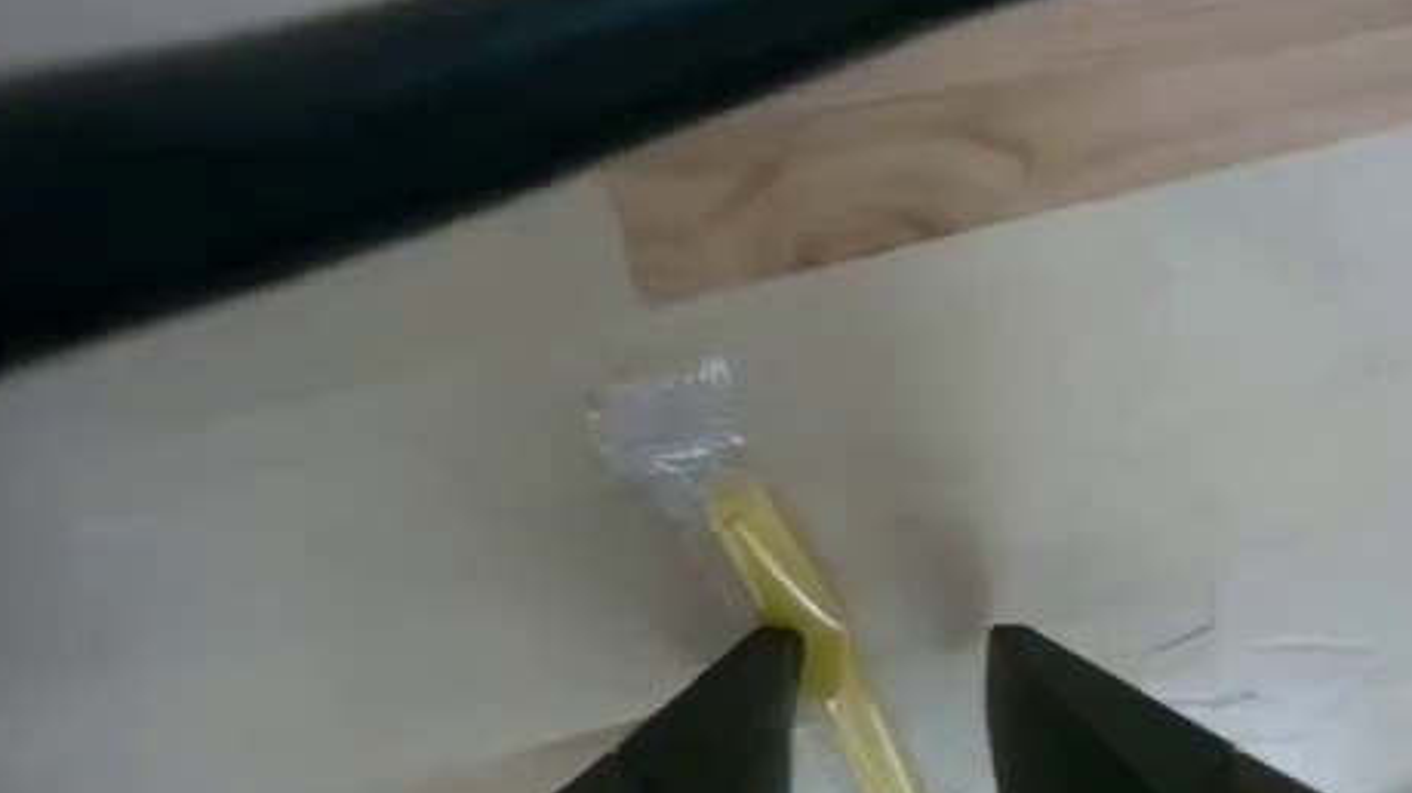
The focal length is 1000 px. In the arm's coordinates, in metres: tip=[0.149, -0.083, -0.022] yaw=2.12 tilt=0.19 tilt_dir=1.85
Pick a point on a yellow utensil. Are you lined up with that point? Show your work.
Yellow utensil: pixel (844, 723)
Spot straight below the gripper: (891, 667)
Gap right in the picture ≈ -0.005 m
Gap up in the picture ≈ -0.006 m
Picture right, in the arm's axes = (cos(yaw), sin(yaw)) = (cos(2.12), sin(2.12)) = (-0.522, 0.853)
Picture up, in the arm's axes = (-sin(yaw), cos(yaw)) = (-0.853, -0.522)
Move = gap right * picture right + gap up * picture up = -0.005 * (-0.522, 0.853) + (-0.006) * (-0.853, -0.522) = (0.008, -0.001) m
Target = tip + move = (0.149, -0.083) + (0.008, -0.001) = (0.157, -0.084) m
Distance to move = sqrt(0.008^2 + (-0.001)^2) = 0.008 m
Lined up (within 0.02 m)? 0.008 < 0.02, so yes
